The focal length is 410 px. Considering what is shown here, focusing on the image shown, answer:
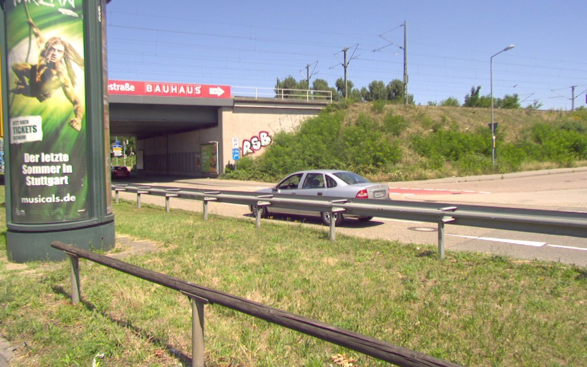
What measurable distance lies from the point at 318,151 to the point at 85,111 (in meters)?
25.1

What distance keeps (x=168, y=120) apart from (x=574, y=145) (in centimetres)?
3770

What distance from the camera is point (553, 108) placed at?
52824 mm

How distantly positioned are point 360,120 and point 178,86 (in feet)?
50.2

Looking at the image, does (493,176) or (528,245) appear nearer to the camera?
(528,245)

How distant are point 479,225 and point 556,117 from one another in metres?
54.1

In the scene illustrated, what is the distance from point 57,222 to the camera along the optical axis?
5.62 m

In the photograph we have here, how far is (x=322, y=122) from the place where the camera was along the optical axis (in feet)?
110

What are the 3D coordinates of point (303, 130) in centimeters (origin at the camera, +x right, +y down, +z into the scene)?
(78, -418, 3300)

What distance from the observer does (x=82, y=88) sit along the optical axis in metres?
5.76

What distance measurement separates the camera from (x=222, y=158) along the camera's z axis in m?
34.6

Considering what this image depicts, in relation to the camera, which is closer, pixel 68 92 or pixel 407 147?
pixel 68 92

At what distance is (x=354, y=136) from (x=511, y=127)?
22.7 metres

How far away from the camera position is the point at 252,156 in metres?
35.6

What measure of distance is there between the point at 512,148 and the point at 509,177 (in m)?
7.99

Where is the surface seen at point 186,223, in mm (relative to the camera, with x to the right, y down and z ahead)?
(-2543, 910, 9620)

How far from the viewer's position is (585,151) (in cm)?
4014

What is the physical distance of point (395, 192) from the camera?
927 cm

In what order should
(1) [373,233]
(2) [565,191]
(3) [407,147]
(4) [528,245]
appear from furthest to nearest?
(3) [407,147], (2) [565,191], (1) [373,233], (4) [528,245]

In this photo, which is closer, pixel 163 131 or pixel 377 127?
pixel 377 127

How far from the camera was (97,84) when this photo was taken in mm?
5952

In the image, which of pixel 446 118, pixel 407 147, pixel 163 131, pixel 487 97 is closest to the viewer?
pixel 407 147

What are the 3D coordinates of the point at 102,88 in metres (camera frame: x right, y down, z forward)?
(-2.93, -1.41, 6.04)
